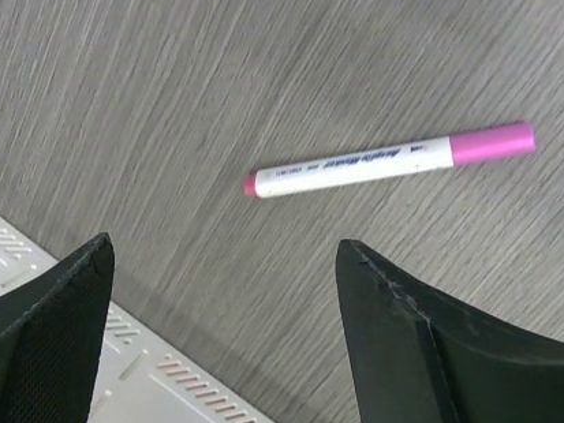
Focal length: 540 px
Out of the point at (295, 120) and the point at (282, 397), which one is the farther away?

the point at (282, 397)

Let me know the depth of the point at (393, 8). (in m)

0.216 m

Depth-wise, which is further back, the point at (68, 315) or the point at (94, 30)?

the point at (94, 30)

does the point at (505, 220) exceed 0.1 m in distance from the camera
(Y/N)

Y

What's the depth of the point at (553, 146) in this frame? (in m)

0.217 m

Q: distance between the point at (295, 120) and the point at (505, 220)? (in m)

0.099 m

